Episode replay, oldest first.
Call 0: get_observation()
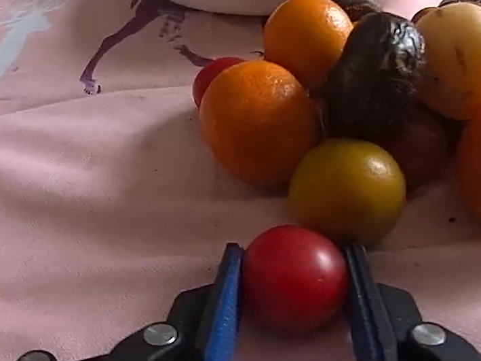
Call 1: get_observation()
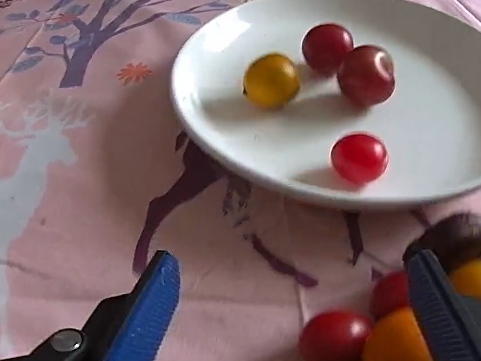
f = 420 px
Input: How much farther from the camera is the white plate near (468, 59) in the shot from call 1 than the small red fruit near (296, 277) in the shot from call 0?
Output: 0.219 meters
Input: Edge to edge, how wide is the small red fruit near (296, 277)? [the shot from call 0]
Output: around 0.027 meters
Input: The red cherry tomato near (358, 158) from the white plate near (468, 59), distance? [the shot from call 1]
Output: around 0.169 meters
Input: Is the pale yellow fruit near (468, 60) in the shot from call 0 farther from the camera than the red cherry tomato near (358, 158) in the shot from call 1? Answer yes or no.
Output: no
